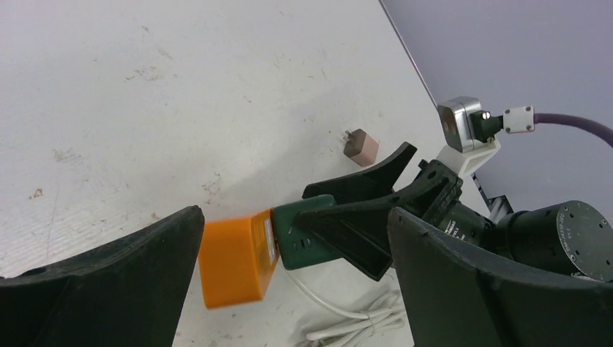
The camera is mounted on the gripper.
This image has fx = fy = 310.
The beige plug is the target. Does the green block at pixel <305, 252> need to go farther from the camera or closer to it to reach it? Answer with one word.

farther

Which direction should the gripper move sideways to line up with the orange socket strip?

left

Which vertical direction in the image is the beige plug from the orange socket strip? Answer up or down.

up

